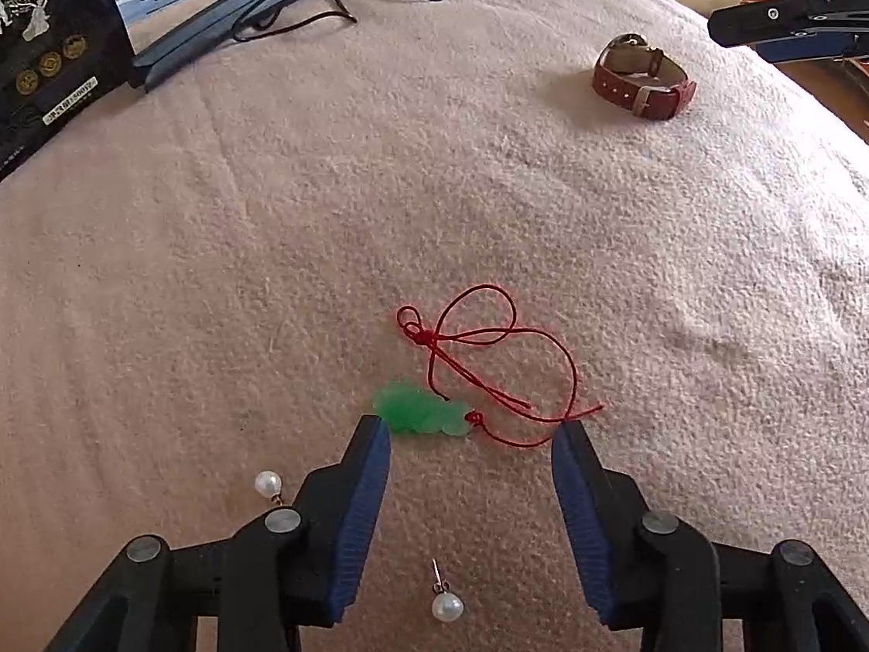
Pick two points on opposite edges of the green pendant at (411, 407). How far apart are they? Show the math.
True size ≈ 3.0 cm
Edge pixels: (373, 405), (468, 411)
Size in the image = sqrt((468 - 373)^2 + (411 - 405)^2) = 95 px
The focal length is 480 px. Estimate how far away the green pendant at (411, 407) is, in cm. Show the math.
Distance from the camera = focal length * true size / size in the image = 480 * 3.0 / 95 = 15.2 cm
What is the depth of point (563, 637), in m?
0.116
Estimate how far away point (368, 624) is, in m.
0.114
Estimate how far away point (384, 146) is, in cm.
21.0
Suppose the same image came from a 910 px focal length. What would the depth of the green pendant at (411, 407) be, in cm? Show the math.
Distance from the camera = focal length * true size / size in the image = 910 * 3.0 / 95 = 28.7 cm
